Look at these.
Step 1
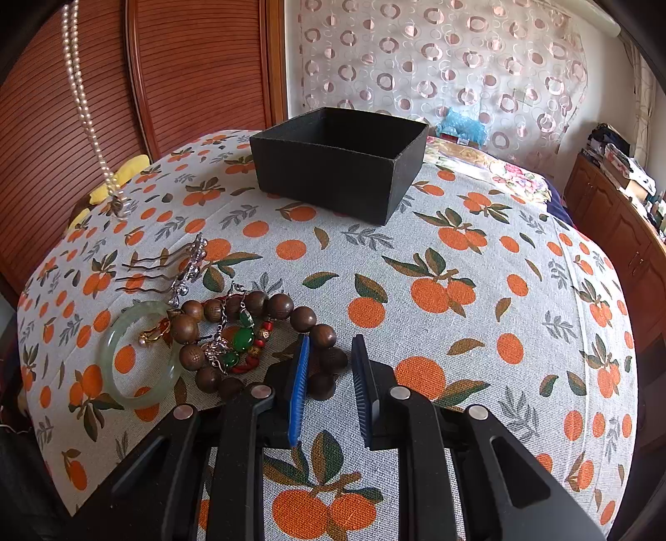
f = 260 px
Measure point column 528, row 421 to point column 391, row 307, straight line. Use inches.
4.3
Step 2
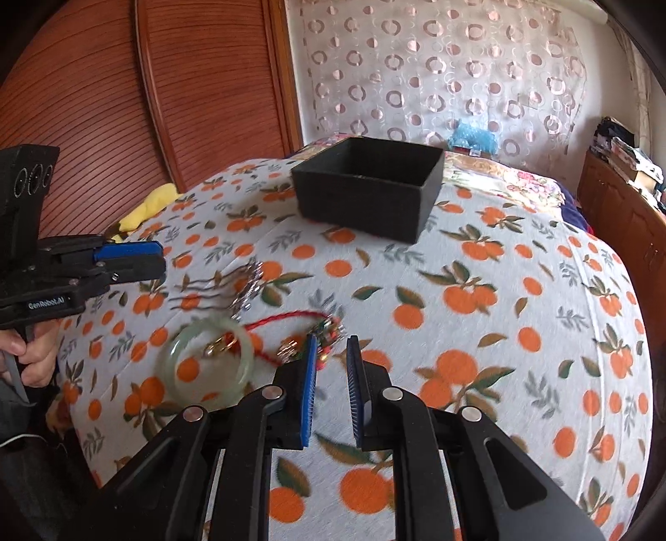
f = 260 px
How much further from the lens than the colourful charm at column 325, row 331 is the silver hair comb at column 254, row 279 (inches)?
1.5
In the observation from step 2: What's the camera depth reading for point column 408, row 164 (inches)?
11.0
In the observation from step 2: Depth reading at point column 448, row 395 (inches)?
4.9
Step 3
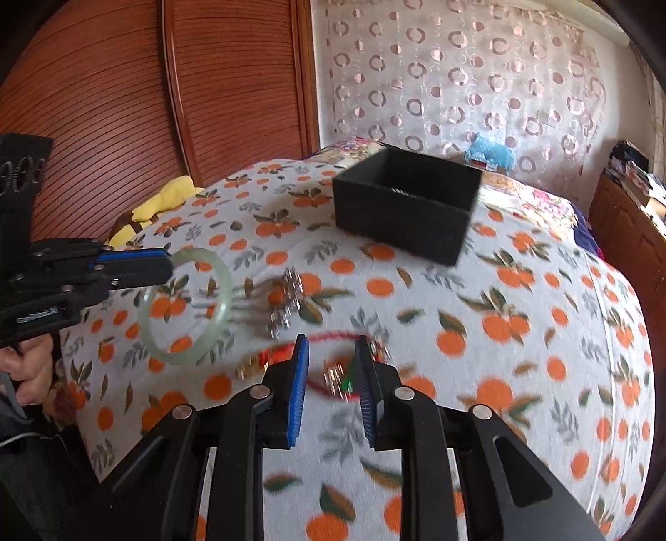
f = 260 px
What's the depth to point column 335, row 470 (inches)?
4.2
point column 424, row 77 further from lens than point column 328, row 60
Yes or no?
no
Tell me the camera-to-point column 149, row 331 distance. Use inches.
7.0
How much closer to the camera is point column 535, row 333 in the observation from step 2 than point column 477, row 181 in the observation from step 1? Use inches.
4.2
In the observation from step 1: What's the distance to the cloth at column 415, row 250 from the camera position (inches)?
6.9
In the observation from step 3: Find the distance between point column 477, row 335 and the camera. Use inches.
6.2
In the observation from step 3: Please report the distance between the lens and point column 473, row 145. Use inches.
60.4
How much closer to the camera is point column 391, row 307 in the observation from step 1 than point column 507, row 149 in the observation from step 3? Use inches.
48.4
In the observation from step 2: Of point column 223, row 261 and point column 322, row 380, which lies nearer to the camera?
point column 322, row 380
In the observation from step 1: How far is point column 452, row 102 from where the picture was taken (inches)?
55.0
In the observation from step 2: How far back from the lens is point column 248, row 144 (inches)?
41.0
